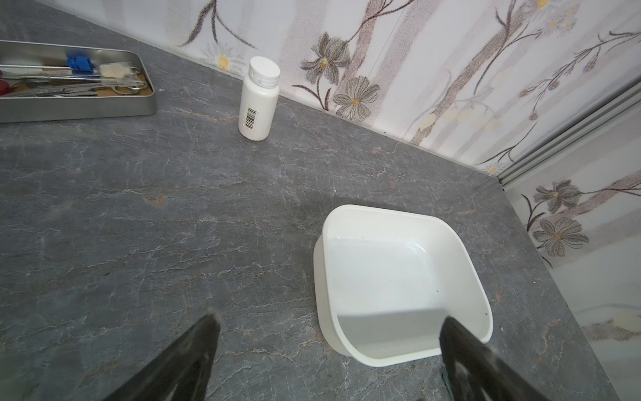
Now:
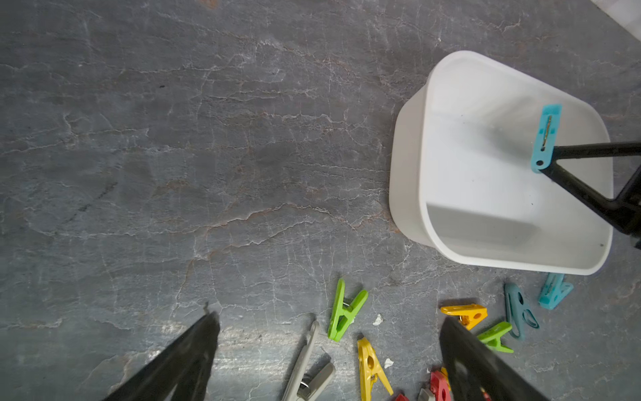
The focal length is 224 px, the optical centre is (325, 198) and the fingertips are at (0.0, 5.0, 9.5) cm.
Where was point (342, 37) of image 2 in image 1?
[264, 204]
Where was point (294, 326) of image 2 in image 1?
out of view
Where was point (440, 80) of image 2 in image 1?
[333, 225]
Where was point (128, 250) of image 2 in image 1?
out of view
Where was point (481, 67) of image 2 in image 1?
[358, 211]
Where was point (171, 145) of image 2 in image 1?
[108, 326]
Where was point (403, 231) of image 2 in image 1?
[336, 350]
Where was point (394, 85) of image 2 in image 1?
[308, 227]
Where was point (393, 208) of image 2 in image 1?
[322, 330]
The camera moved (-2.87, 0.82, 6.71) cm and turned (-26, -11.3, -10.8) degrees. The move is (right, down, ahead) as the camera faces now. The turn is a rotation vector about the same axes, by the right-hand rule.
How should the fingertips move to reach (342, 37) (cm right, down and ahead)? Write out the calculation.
Match in image 1: (264, 204)
Lens distortion: small, but non-square pixels can throw off triangulation
Depth by eye ~ 22.2 cm
Right of the camera ~ 1.7 cm
Down from the camera ~ -14.9 cm
Offset = (right, down, depth) - fingertips = (1.7, -14.9, 22.2) - (0.0, 5.0, 9.5) = (1.7, -19.9, 12.7) cm
Between the fingers? no
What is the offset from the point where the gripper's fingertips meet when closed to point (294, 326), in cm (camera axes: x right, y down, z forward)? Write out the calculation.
Match in image 1: out of view, so can't triangulate
Depth by eye ~ 19.4 cm
Right of the camera ~ -2.7 cm
Down from the camera ~ 10.4 cm
Offset = (right, down, depth) - fingertips = (-2.7, 10.4, 19.4) - (0.0, 5.0, 9.5) = (-2.7, 5.4, 9.9) cm
Between the fingers? no
